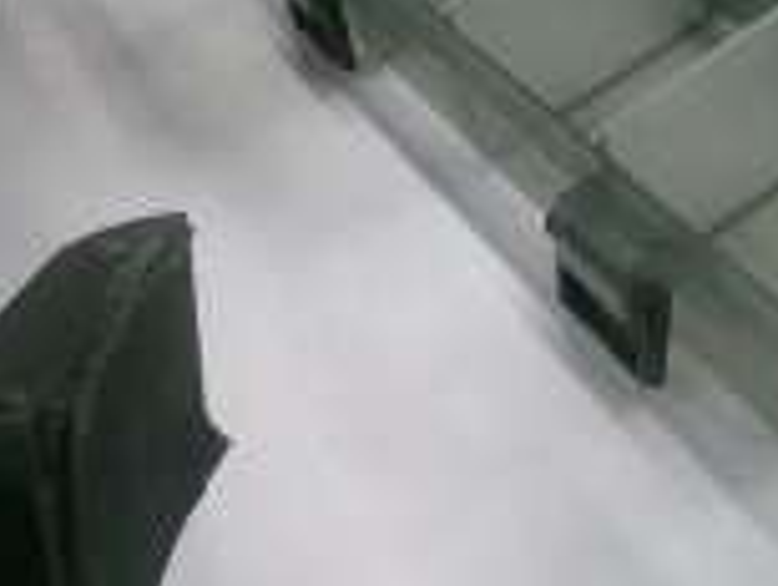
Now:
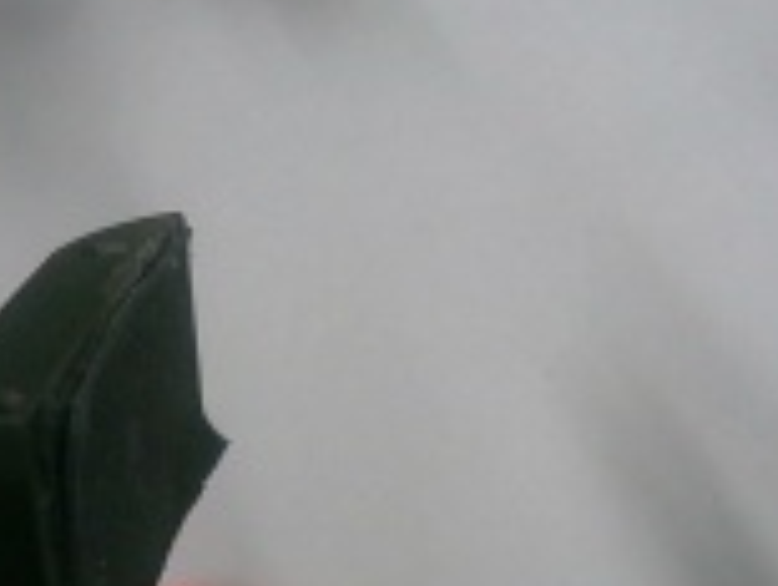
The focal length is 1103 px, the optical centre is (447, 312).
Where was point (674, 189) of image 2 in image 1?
[259, 538]
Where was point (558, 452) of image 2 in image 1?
out of view
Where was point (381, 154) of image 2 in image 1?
hidden
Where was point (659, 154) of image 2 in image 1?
[251, 498]
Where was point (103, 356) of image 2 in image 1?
on the gripper
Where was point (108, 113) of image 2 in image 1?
out of view
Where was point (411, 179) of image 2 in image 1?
hidden
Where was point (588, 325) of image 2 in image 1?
out of view
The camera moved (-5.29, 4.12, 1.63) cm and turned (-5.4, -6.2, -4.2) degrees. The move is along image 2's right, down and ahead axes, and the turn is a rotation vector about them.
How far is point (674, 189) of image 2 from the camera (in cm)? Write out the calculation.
In image 1: (259, 538)
Lens distortion: small
With the camera's turn undone = (259, 538) rotated by (5.4, 6.2, 4.2) degrees = (370, 420)
Parallax in x = 370 - 674 = -304 px
Pixels from centre = 370 - 447 = -77 px
Depth = (focal length * move right - pixels from centre * move ahead) / parallax = (1103 * (-5.29) - (-77) * 1.63) / (-304) = (-5834.87 - (-125.51)) / (-304) = -5709.36 / (-304) = 18.8 cm
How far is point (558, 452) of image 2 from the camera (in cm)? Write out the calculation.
In image 1: out of view, so can't triangulate
Estimated depth ~ 16.8 cm
